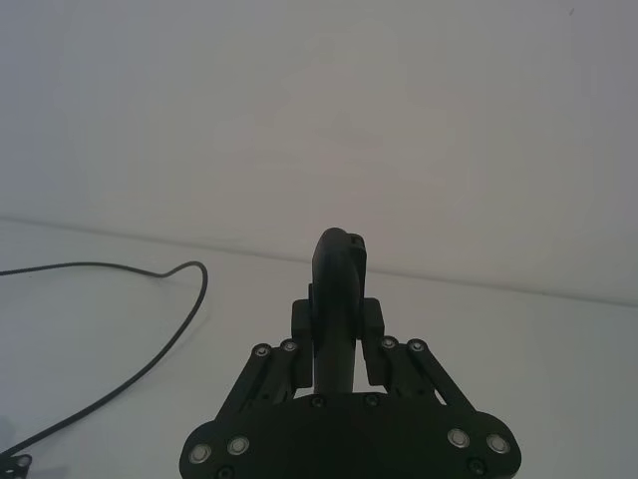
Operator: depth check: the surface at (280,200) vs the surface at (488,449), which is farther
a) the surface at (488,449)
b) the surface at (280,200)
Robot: b)
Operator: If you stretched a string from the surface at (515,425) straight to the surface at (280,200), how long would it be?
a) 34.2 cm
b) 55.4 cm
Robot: a)
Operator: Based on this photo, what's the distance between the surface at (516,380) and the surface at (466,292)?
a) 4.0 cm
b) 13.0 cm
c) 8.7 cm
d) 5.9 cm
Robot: b)
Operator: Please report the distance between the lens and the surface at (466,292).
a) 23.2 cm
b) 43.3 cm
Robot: b)
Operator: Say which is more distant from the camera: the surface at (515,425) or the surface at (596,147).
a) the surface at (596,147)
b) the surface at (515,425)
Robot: a)
